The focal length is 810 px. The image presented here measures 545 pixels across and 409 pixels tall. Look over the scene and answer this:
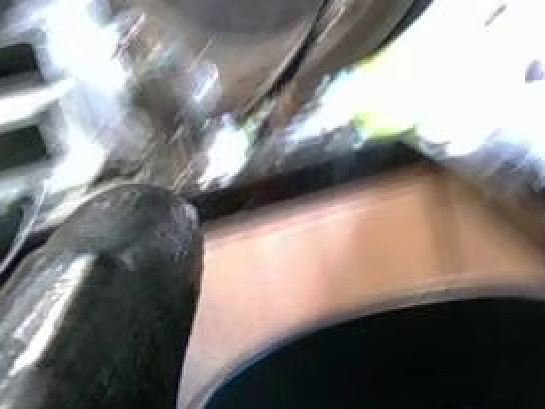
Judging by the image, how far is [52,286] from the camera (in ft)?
0.241

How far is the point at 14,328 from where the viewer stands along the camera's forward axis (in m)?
0.069

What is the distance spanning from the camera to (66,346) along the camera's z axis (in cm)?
6.8

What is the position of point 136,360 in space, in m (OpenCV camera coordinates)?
(-0.012, 0.014, 0.073)

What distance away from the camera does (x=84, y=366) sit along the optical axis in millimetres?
68

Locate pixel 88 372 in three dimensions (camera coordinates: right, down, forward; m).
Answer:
(-0.015, 0.014, 0.068)

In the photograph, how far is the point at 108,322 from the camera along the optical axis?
0.072 m

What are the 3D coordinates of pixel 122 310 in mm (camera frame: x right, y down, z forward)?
(-13, 9, 73)

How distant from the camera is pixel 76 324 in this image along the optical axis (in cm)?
7.0

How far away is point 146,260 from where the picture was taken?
79 millimetres

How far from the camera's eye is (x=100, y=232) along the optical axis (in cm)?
8.0

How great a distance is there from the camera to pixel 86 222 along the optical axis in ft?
0.272
